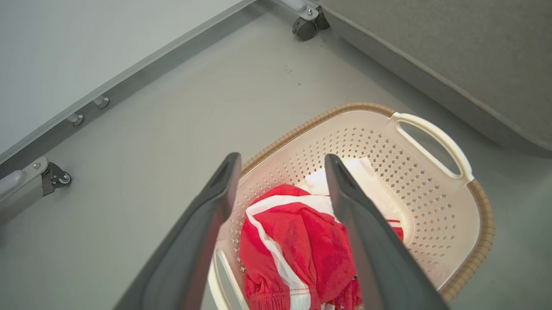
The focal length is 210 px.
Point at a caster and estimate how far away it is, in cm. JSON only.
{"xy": [303, 29], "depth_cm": 57.0}
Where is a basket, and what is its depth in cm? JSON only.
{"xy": [357, 131], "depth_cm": 33.0}
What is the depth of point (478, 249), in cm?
20.5
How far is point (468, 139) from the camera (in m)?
0.403
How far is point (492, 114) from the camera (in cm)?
30.3
